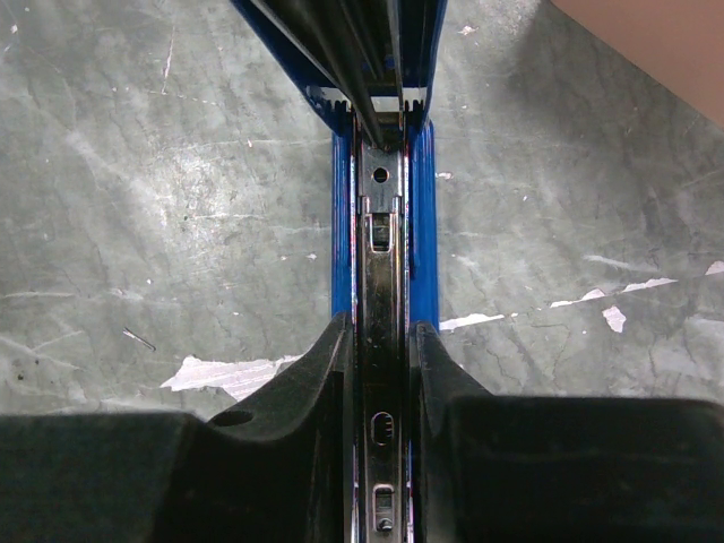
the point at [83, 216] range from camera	170mm
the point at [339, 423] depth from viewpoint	86mm
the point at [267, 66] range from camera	161mm
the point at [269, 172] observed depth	163mm
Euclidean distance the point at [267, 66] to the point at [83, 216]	79mm
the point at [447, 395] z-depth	85mm
